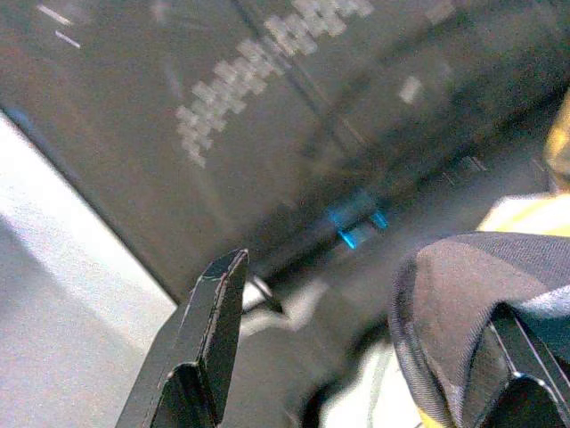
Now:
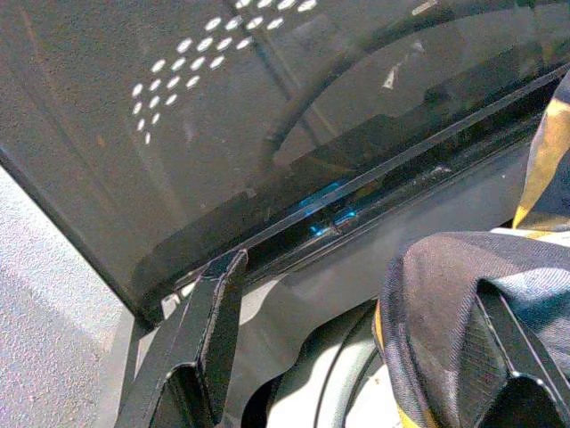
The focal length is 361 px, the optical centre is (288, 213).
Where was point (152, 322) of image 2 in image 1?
hidden
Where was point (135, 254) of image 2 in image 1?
[193, 267]
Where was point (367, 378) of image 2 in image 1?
hidden
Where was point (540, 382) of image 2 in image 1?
on the gripper
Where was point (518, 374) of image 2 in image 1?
on the gripper
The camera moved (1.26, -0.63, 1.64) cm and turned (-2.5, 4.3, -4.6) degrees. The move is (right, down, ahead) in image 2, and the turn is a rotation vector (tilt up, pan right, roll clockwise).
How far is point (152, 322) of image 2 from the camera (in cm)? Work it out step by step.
Same point in image 1: hidden, so can't triangulate
Depth ≈ 26.1 cm
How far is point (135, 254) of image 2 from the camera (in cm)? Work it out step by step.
Same point in image 1: (193, 267)
Lens distortion: small
Corrected for the turn = (193, 267) rotated by (2.5, -4.3, 4.6) degrees = (160, 243)
Parallax in x = 160 - 135 = 25 px
Pixels from centre = 160 - 288 = -128 px
Depth = (focal length × move right - pixels from centre × move ahead) / parallax = (361 × 1.26 - (-128) × 1.64) / 25 = (454.86 - (-209.92)) / 25 = 664.78 / 25 = 26.6 cm
